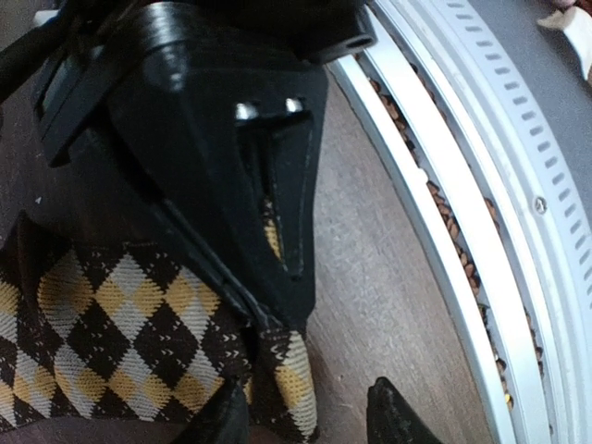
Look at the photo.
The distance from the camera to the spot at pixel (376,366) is 12 centimeters.
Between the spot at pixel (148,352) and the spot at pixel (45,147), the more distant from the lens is the spot at pixel (148,352).
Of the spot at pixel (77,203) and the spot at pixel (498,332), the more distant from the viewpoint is the spot at pixel (498,332).
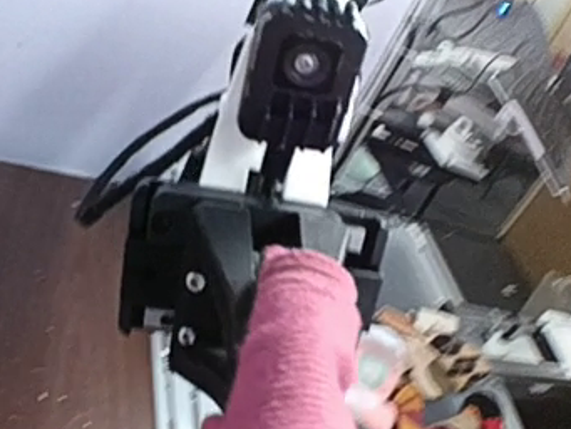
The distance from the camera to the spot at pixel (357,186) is 109 centimeters.
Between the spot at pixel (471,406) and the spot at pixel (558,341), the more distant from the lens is the spot at pixel (558,341).
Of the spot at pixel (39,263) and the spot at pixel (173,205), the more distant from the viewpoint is the spot at pixel (39,263).
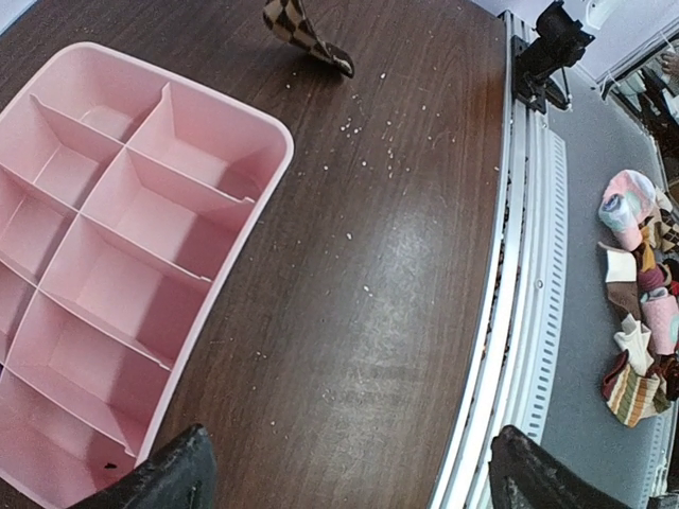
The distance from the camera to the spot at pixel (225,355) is 27 centimeters.
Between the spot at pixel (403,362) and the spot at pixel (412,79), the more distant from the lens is the spot at pixel (412,79).
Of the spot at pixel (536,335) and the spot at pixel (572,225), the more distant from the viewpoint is the spot at pixel (572,225).
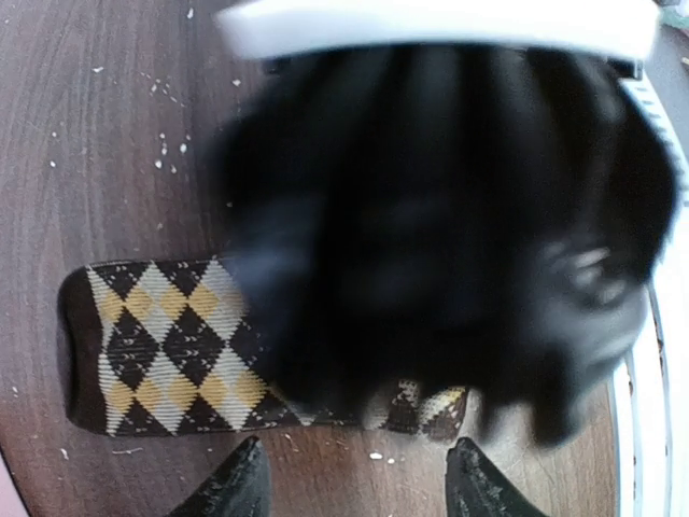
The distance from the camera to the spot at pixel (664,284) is 16 centimeters.
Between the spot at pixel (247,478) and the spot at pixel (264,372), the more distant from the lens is the spot at pixel (264,372).
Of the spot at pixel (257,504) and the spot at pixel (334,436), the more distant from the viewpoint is the spot at pixel (334,436).
